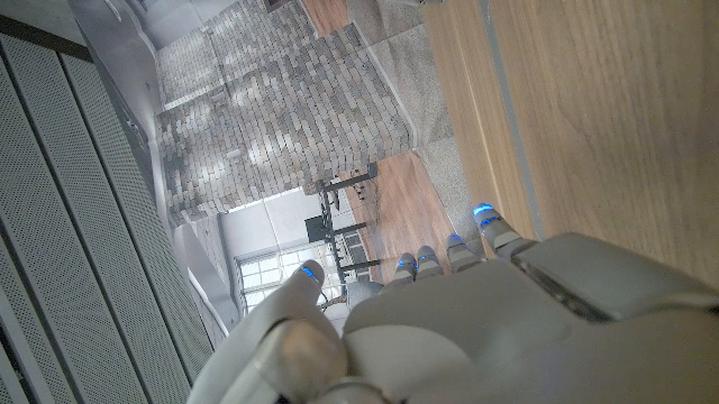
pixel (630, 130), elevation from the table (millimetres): 0
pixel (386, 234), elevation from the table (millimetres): 196
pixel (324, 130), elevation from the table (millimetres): 268
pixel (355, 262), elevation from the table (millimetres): 295
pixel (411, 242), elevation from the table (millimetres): 143
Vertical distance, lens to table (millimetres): 118
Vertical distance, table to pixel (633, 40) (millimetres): 0
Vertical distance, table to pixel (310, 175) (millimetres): 338
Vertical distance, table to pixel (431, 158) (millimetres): 50
